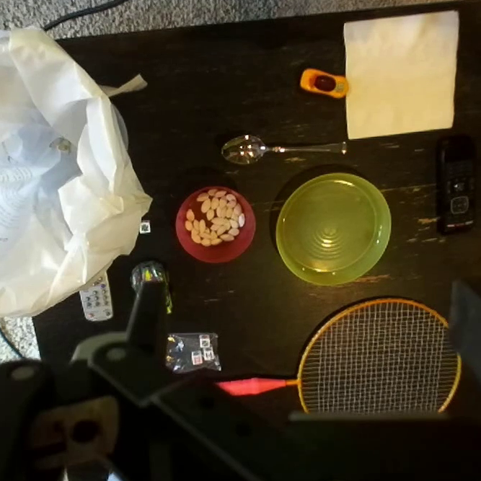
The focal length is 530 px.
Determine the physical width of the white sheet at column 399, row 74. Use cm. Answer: Somewhere near 16.2cm.
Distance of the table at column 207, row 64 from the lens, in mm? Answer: That's 769mm.
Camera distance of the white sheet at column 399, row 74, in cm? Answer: 78.1cm or so.
